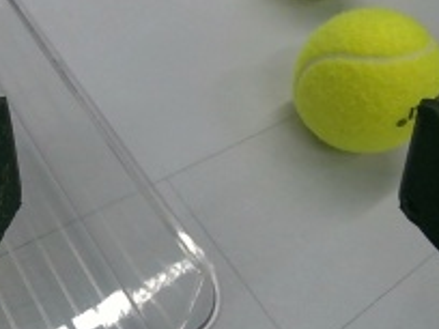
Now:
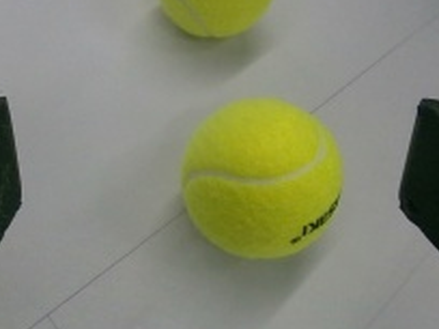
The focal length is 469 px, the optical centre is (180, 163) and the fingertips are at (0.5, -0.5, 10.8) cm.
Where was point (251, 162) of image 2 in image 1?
[369, 43]
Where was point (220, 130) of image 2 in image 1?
[339, 23]
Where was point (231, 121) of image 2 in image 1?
[349, 17]
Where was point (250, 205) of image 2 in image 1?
[366, 79]
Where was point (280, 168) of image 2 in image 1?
[396, 50]
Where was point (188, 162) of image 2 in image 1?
[305, 55]
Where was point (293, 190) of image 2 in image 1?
[407, 69]
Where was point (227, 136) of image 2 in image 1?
[345, 26]
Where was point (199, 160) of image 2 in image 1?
[318, 49]
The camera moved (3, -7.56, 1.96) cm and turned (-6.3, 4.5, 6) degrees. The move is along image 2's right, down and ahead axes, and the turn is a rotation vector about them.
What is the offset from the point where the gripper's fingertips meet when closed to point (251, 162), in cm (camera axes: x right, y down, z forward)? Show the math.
Same point in image 1: (369, 43)
Lens distortion: small
With the camera's turn undone = (369, 43) rotated by (6.3, -4.5, -6) degrees = (317, -27)
Parallax in y = -27 - 162 = -189 px
Pixels from centre = -27 - 163 = -190 px
Depth = (focal length × move down - pixels from centre × move ahead) / parallax = (469 × (-7.56) - (-190) × 1.96) / (-189) = (-3545.64 - (-372.4)) / (-189) = -3173.24 / (-189) = 16.8 cm
Right of the camera = (x - centre x) × depth / focal length = (251 - 180) × 16.8 / 469 = 2.5 cm
Down from the camera = (y - centre y) × depth / focal length = (162 - 163) × 16.8 / 469 = 0.0 cm
Offset = (right, down, depth) - fingertips = (2.5, 0.0, 16.8) - (0.5, -0.5, 10.8) = (2.0, 0.5, 6.0) cm
If I closed now, would that point be between the fingertips? no
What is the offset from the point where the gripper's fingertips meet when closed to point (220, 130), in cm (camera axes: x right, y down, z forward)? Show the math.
Same point in image 1: (339, 23)
Lens distortion: small
With the camera's turn undone = (339, 23) rotated by (6.3, -4.5, -6) degrees = (286, -46)
Parallax in y = -46 - 130 = -176 px
Pixels from centre = -46 - 163 = -209 px
Depth = (focal length × move down - pixels from centre × move ahead) / parallax = (469 × (-7.56) - (-209) × 1.96) / (-176) = (-3545.64 - (-409.64)) / (-176) = -3136 / (-176) = 17.8 cm
Right of the camera = (x - centre x) × depth / focal length = (220 - 180) × 17.8 / 469 = 1.5 cm
Down from the camera = (y - centre y) × depth / focal length = (130 - 163) × 17.8 / 469 = -1.3 cm
Offset = (right, down, depth) - fingertips = (1.5, -1.3, 17.8) - (0.5, -0.5, 10.8) = (1.0, -0.8, 7.0) cm
If I closed now, would that point be between the fingertips? no
